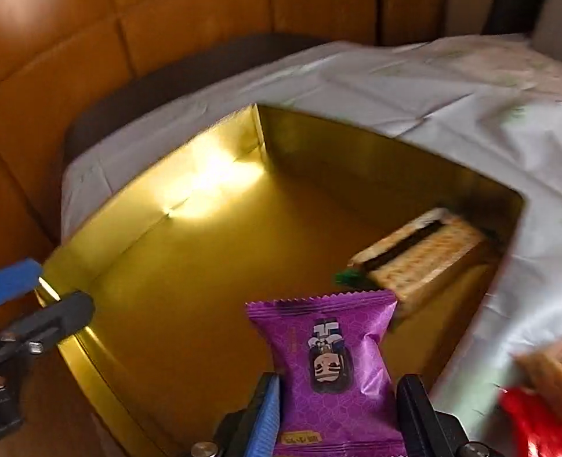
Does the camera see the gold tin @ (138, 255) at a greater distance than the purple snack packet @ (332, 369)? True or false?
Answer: true
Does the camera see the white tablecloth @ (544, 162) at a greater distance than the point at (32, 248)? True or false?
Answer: false
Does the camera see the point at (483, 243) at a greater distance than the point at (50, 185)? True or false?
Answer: false
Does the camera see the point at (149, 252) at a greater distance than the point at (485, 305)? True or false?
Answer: true
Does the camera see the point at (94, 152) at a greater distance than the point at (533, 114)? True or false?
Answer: true
